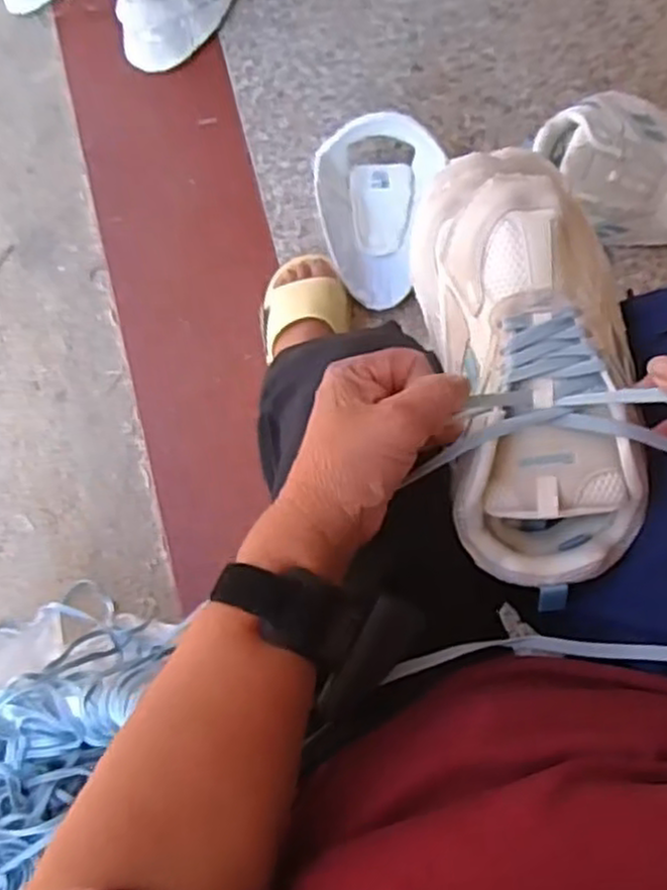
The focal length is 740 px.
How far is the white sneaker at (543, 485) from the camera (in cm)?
43.5
